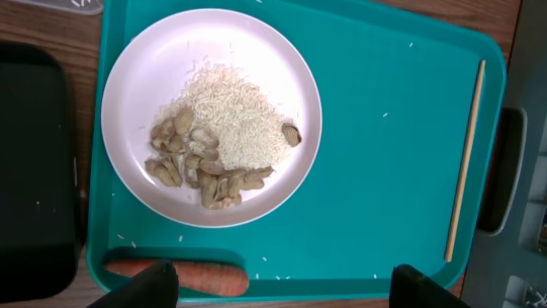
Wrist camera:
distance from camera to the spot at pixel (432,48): 0.349 m.
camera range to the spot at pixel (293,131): 0.311 m.
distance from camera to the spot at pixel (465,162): 0.378 m.
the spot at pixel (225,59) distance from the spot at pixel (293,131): 0.089 m.
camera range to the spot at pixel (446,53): 0.354 m.
